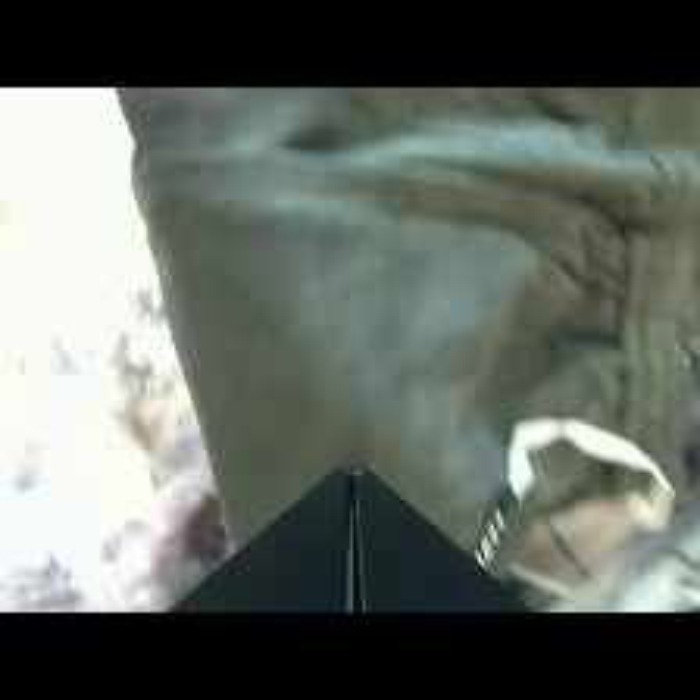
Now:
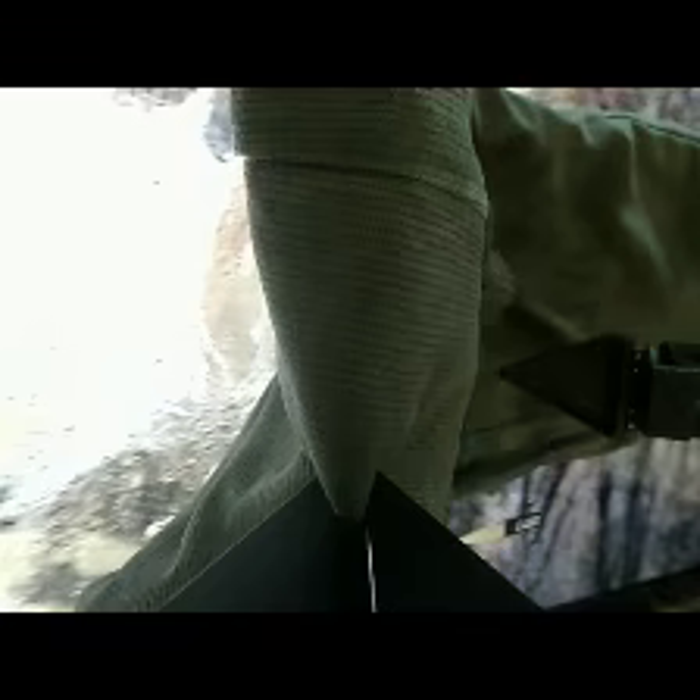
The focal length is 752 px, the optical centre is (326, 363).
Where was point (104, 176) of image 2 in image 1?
out of view
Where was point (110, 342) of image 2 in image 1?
out of view
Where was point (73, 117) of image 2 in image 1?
out of view
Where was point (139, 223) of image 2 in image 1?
out of view
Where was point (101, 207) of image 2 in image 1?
out of view
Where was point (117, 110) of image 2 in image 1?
out of view
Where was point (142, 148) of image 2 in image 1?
out of view
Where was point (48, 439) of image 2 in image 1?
out of view
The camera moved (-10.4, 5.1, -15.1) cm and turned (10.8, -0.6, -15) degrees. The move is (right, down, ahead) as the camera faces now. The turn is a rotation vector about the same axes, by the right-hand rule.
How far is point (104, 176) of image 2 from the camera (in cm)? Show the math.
In image 1: out of view, so can't triangulate
Estimated depth: about 36.9 cm
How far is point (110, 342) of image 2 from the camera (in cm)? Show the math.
In image 1: out of view, so can't triangulate
Estimated depth: about 38.0 cm
